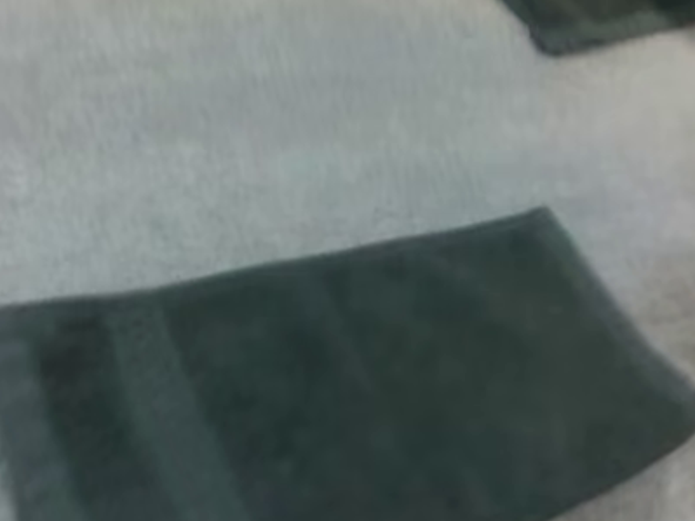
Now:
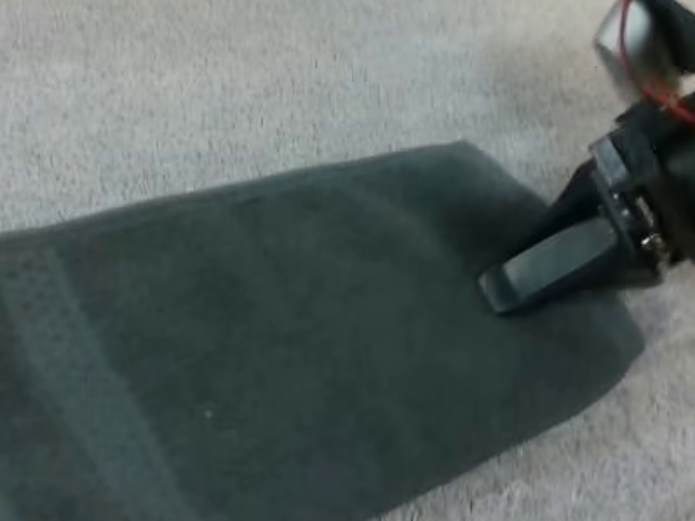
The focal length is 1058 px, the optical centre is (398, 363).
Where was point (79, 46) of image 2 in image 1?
[201, 129]
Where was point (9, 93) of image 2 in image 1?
[138, 169]
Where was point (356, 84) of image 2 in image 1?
[448, 168]
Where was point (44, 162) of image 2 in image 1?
[165, 232]
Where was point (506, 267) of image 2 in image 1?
moved
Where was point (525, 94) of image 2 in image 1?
[607, 180]
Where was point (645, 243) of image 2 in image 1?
moved
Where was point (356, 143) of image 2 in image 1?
[446, 222]
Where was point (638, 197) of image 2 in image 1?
moved
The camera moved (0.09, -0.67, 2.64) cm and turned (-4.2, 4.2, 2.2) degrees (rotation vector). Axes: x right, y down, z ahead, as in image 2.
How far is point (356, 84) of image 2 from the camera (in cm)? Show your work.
In image 1: (448, 168)
Lens distortion: small
With the camera's turn undone = (448, 168) rotated by (4.2, -4.2, -2.2) degrees = (361, 86)
Parallax in x = 361 − 356 = 5 px, too small to triangulate
Estimated depth ≈ 44.3 cm
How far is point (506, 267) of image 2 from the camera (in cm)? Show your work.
In image 1: it moved, so can't triangulate
Estimated depth ≈ 44.8 cm
